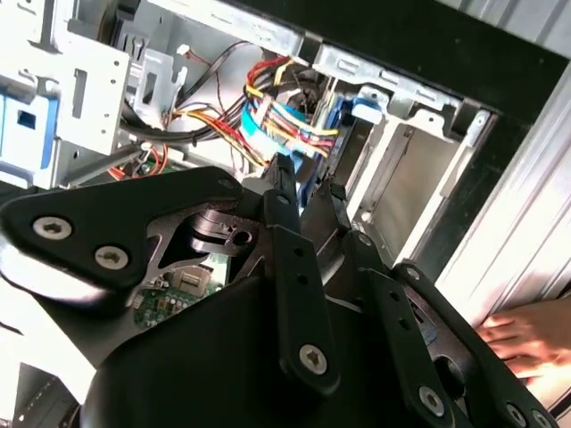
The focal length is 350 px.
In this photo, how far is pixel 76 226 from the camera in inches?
2.73

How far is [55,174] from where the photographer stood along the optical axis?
0.230 metres

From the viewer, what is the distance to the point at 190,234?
0.105 meters

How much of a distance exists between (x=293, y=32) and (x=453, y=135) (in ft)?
0.343

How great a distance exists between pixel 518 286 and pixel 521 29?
28.1cm

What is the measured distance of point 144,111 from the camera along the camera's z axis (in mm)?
308

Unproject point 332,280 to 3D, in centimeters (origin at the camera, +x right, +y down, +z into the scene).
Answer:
(1.6, 2.3, 12.0)

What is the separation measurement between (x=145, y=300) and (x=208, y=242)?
365 mm

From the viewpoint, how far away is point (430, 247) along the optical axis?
0.709 feet

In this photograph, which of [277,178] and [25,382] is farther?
[25,382]

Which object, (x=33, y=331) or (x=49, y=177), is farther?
(x=49, y=177)

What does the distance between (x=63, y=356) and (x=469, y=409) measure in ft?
0.297

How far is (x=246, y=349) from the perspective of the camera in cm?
6.8

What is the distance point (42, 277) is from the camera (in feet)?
0.206

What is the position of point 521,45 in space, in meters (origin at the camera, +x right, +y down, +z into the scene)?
(0.119, -0.084, 0.175)

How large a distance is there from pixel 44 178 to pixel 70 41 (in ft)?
0.286

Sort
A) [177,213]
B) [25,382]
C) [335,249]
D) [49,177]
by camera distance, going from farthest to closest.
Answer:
[25,382] > [49,177] > [335,249] > [177,213]

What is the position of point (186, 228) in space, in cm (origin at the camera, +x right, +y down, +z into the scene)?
(-2.9, 0.5, 10.4)

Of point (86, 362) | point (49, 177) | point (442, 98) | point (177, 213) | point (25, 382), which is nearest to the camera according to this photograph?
point (86, 362)

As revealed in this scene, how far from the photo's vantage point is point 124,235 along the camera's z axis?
2.87 inches

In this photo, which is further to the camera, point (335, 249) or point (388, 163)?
point (388, 163)

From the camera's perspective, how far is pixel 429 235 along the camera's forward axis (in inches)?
8.43
